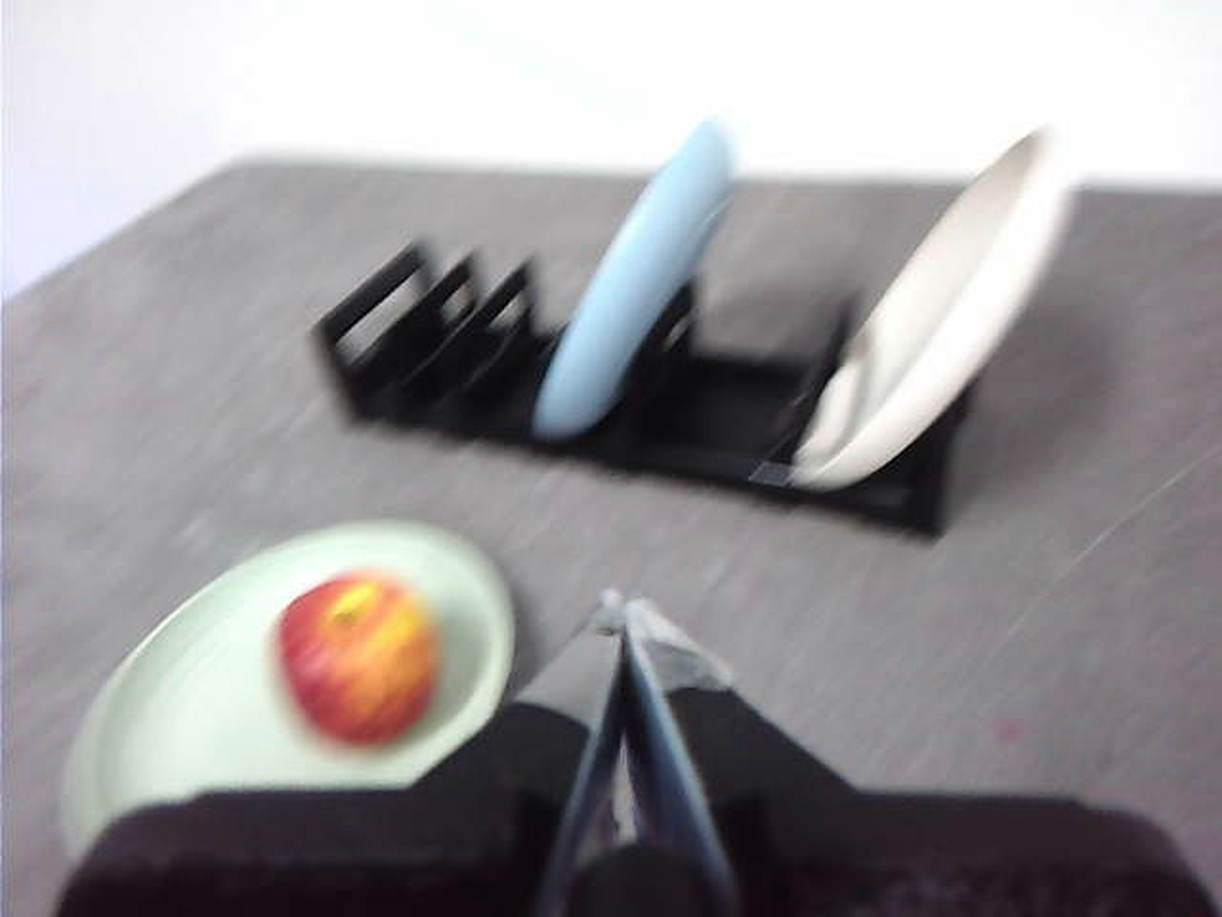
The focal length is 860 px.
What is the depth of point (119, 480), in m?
0.591
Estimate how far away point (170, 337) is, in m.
0.733
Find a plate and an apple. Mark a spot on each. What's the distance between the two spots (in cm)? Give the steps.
Plate: pixel (197, 715), depth ≈ 43.3 cm
Apple: pixel (358, 635), depth ≈ 36.9 cm
Offset across the image ≈ 11.3 cm
Depth offset = 43.3 − 36.9 = 6.4 cm
Distance = √(offset across the image² + depth offset²) = √(11.3² + 6.4²) = 13.0 cm
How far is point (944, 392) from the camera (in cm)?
36.8
